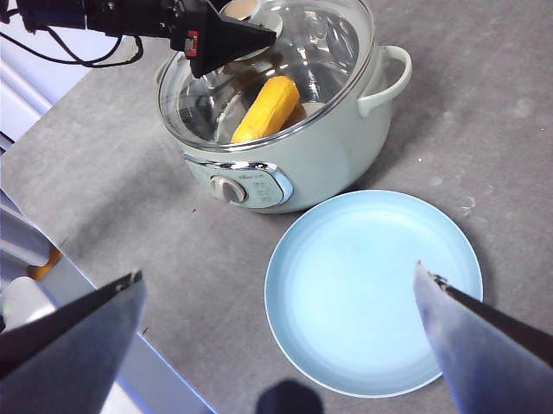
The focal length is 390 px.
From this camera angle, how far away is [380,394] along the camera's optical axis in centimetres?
31.2

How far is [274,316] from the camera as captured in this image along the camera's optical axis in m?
0.380

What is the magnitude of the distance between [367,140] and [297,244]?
13.3cm

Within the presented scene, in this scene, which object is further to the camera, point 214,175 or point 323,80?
point 323,80

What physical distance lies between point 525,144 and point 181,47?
0.368 meters

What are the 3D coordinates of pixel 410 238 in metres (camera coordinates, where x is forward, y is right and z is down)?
(0.390, 0.127, 0.033)

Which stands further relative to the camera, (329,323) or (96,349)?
(329,323)

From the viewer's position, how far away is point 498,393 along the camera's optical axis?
0.092m

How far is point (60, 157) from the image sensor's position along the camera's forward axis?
0.686m

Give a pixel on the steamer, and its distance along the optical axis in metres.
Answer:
[302,165], 0.374 metres

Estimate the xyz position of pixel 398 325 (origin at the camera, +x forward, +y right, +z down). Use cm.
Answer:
(35.2, 10.4, 10.8)

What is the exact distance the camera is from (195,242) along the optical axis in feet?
1.603

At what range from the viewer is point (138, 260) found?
503 mm

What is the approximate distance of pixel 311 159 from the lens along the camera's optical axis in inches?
14.64

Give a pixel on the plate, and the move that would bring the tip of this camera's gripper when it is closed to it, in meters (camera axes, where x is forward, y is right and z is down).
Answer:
(371, 289), offset (0.244, 0.086, 0.055)

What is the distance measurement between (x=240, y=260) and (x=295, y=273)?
76 millimetres

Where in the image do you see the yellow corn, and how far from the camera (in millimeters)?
[266,107], 444 millimeters

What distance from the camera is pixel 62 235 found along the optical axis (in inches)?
22.66

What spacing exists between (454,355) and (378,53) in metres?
0.328

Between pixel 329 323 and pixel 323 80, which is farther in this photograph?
pixel 323 80
